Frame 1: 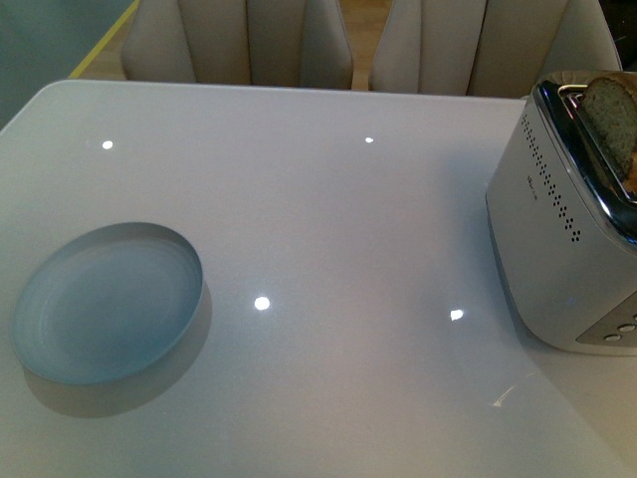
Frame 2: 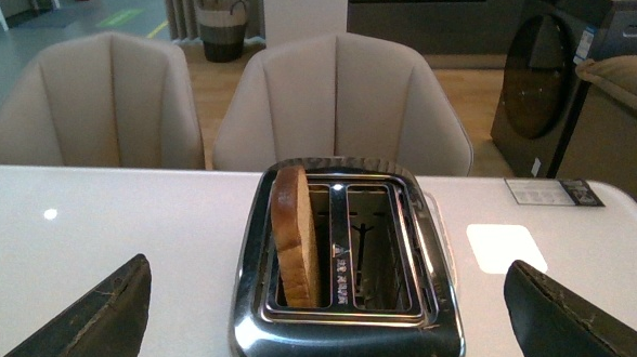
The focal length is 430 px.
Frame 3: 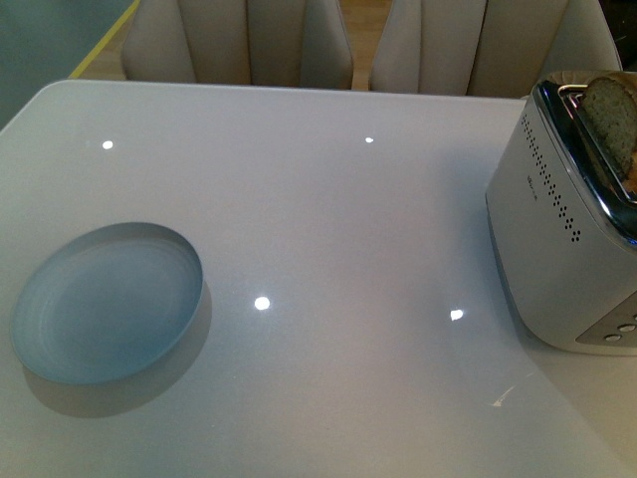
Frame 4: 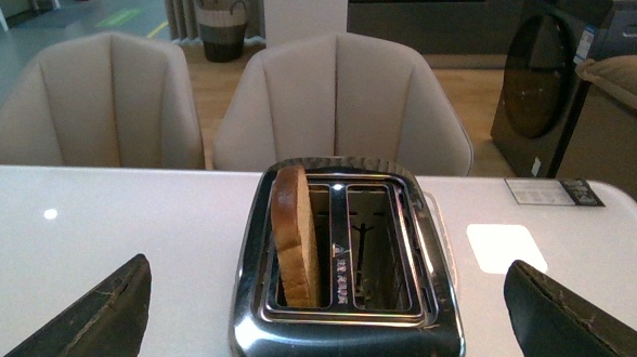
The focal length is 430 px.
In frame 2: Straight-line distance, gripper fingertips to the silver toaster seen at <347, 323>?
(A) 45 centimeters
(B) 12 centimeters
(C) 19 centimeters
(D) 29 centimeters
C
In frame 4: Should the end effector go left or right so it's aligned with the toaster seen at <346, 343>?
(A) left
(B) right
B
